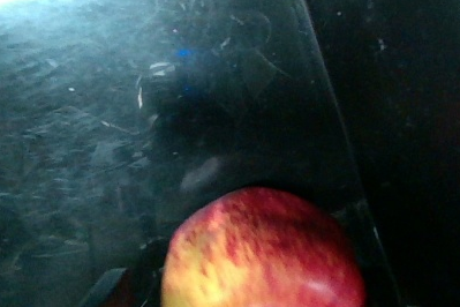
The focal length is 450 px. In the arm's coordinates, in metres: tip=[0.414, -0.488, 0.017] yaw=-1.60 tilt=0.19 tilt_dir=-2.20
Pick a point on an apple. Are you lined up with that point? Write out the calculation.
Apple: pixel (262, 291)
Spot straight below the gripper: (247, 282)
Offset right in the picture ≈ 0.000 m
Offset up in the picture ≈ 0.027 m, ignoring height (the point only appears below the landing spot because of the viewpoint)
Picture right, in the arm's axes = (cos(yaw), sin(yaw)) = (cos(-1.60), sin(-1.60)) = (-0.029, -1.000)
Picture up, in the arm's axes = (-sin(yaw), cos(yaw)) = (1.000, -0.029)
Move = offset right · picture right + offset up · picture up = 0.000 · (-0.029, -1.000) + 0.027 · (1.000, -0.029) = (0.027, -0.001) m
Target = tip + move = (0.414, -0.488) + (0.027, -0.001) = (0.441, -0.489) m
Distance to move = √(0.027² + (-0.001)²) = 0.027 m
Lined up (within 0.02 m)? 0.027 ≥ 0.02, so no
